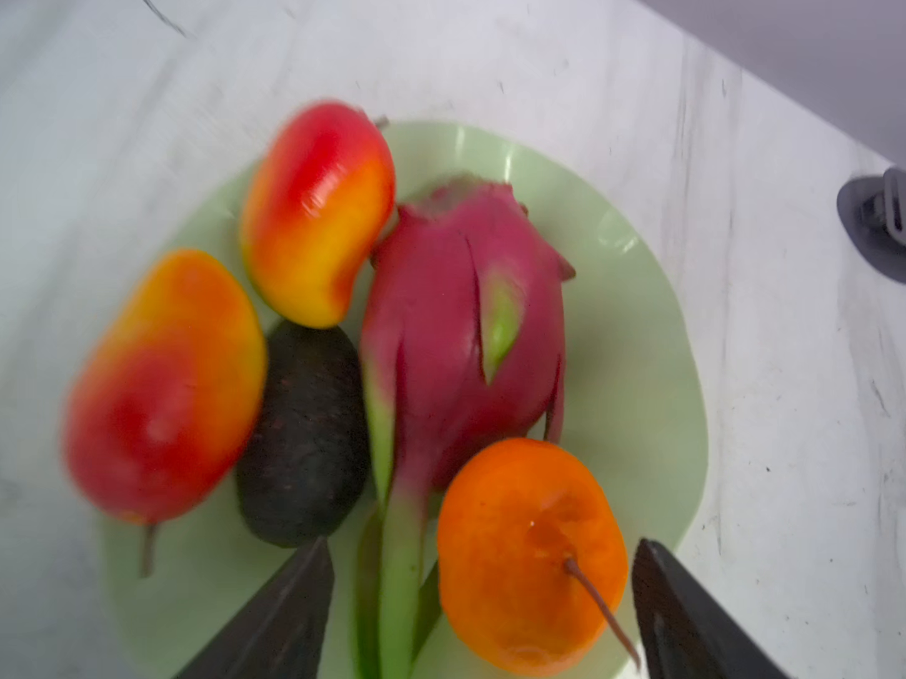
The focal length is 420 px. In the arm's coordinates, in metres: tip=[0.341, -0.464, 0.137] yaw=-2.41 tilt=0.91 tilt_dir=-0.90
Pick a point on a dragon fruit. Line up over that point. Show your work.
Dragon fruit: at (461, 342)
Spot straight below the gripper: (476, 564)
Offset right in the image ~ -0.006 m
Offset up in the image ~ 0.063 m
Image right, in the arm's axes = (cos(yaw), sin(yaw)) = (cos(-2.41), sin(-2.41)) = (-0.744, -0.668)
Image up, in the arm's axes = (-sin(yaw), cos(yaw)) = (0.668, -0.744)
Move = offset right * image right + offset up * image up = -0.006 * (-0.744, -0.668) + 0.063 * (0.668, -0.744) = (0.047, -0.043) m
New position = tip + move = (0.341, -0.464) + (0.047, -0.043) = (0.388, -0.507) m
Length of the move = sqrt(0.047**2 + (-0.043)**2) = 0.064 m
Lined up before the move (within 0.02 m)? 0.064 >= 0.02, so no
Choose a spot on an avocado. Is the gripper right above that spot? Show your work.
Avocado: at (303, 465)
Spot straight below the gripper: (476, 564)
Offset right in the image ~ -0.061 m
Offset up in the image ~ 0.029 m
Image right, in the arm's axes = (cos(yaw), sin(yaw)) = (cos(-2.41), sin(-2.41)) = (-0.744, -0.668)
Image up, in the arm's axes = (-sin(yaw), cos(yaw)) = (0.668, -0.744)
Move = offset right * image right + offset up * image up = -0.061 * (-0.744, -0.668) + 0.029 * (0.668, -0.744) = (0.065, 0.019) m
New position = tip + move = (0.341, -0.464) + (0.065, 0.019) = (0.406, -0.445) m
Length of the move = sqrt(0.065**2 + 0.019**2) = 0.068 m
Lined up (within 0.02 m)? 0.068 >= 0.02, so no
